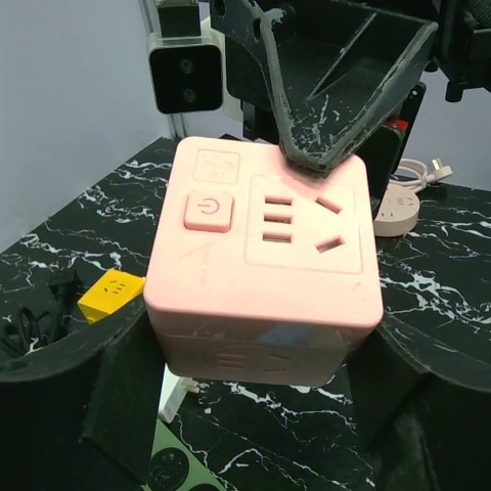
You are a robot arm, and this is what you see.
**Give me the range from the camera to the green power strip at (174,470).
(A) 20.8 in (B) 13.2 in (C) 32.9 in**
B

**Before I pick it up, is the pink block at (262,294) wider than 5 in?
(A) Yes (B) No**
B

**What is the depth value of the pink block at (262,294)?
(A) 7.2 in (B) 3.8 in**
B

